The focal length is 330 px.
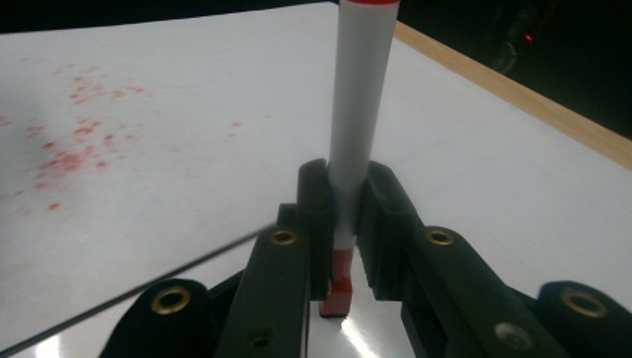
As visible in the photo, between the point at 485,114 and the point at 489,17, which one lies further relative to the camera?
the point at 489,17

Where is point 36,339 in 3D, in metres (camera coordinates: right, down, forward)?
(-0.099, 0.057, 0.115)

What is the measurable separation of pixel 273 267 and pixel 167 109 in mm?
197

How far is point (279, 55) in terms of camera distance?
0.987 ft

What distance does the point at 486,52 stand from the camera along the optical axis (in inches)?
59.89

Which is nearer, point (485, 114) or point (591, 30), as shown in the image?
point (485, 114)

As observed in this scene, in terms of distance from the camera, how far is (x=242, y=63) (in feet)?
0.924

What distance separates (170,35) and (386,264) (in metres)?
0.315

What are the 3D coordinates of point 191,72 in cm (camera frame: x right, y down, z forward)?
(-10.0, -8.6, 26.2)

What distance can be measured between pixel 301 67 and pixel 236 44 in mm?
72

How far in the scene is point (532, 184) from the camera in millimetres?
214

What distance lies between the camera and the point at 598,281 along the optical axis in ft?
0.540

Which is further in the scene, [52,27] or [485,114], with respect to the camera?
[52,27]

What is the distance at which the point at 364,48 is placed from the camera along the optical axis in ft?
0.215

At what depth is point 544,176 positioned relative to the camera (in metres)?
0.221

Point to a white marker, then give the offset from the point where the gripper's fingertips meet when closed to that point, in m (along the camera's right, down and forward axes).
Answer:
(358, 112), offset (0.001, -0.022, -0.037)

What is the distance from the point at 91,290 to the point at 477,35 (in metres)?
1.662

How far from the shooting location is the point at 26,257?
13.8 centimetres
